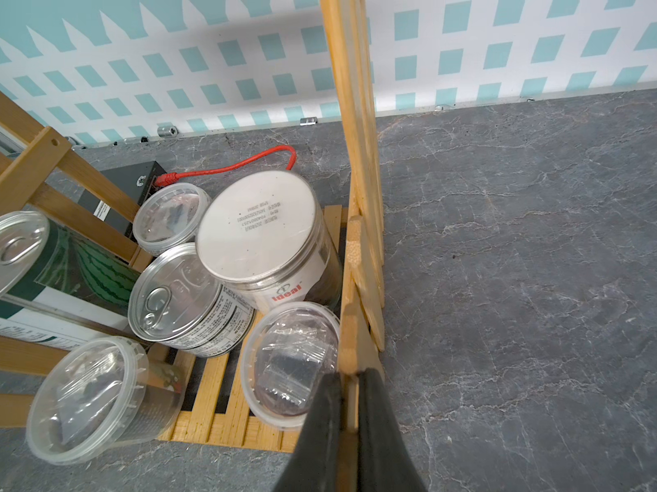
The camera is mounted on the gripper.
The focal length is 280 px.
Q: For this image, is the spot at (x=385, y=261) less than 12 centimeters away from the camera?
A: No.
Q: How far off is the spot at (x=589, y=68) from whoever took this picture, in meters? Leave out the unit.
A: 0.351
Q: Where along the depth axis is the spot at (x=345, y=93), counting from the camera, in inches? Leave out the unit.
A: 3.5
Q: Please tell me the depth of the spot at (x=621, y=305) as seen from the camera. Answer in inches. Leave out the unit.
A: 8.6
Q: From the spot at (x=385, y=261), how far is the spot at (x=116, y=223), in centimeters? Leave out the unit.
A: 33.8
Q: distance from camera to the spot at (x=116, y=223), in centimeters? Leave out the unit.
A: 36.7
